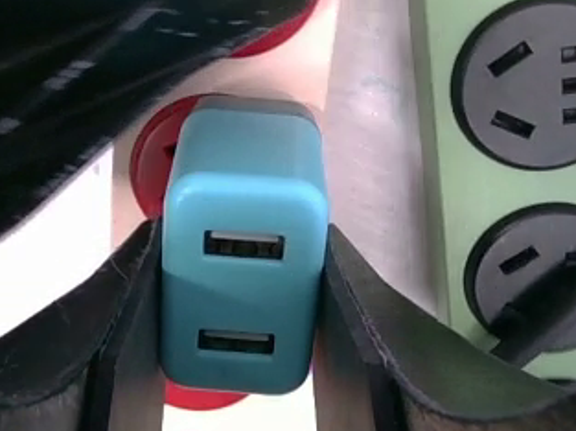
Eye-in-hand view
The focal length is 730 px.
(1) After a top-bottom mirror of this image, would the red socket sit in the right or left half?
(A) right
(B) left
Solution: B
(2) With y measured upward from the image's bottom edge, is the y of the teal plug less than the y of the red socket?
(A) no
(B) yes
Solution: B
